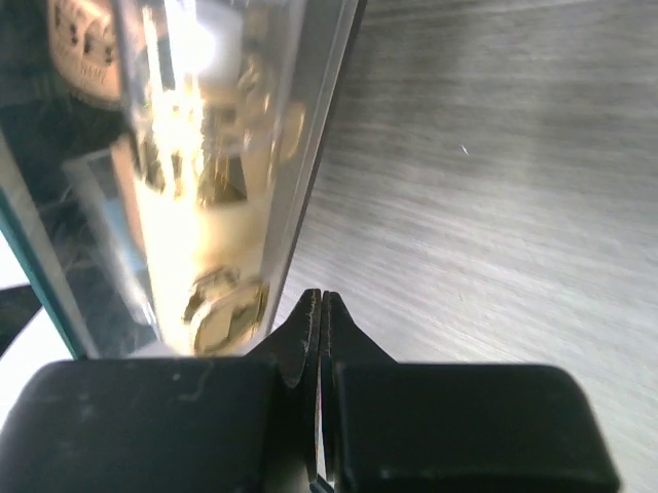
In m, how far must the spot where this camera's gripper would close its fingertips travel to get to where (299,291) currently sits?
0.19

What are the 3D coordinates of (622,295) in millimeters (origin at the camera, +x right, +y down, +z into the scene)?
(112, 19, 152)

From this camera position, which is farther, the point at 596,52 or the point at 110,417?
the point at 596,52

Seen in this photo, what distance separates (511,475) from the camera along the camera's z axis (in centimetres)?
2.9

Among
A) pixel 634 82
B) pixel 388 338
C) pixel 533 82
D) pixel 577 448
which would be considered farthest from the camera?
pixel 388 338

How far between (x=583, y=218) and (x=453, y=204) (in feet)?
0.18

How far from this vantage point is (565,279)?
166mm

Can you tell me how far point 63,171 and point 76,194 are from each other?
0.46 inches

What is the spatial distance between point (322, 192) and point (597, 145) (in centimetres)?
15.8

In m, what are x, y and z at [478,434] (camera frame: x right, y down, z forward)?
(0.011, 0.014, 0.030)

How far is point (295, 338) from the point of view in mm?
92

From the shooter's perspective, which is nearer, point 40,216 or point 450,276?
point 40,216

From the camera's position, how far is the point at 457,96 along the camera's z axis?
0.17 meters

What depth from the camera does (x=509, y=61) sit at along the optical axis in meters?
0.15

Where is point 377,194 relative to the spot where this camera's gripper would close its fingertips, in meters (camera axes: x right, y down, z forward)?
(0.029, -0.047, 0.077)

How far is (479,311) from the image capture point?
20.7 cm

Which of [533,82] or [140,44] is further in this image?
[533,82]

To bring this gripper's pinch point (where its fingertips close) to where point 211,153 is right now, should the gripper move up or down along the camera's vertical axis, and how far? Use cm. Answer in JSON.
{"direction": "up", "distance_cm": 4.3}

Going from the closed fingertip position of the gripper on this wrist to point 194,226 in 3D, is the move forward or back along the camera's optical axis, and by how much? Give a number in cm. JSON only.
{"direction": "back", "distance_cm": 3.2}

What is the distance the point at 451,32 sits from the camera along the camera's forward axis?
0.521ft

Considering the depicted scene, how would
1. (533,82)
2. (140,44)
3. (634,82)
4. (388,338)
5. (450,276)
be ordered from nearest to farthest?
(140,44) < (634,82) < (533,82) < (450,276) < (388,338)

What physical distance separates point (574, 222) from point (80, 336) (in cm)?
23.6

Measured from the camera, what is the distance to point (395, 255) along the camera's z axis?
23.6 cm

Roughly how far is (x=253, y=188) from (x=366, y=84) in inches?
4.35

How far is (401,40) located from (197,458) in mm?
185

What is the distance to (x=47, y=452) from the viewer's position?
0.097 feet

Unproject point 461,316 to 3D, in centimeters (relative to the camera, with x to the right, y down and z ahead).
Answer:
(7.1, 3.8, 21.8)
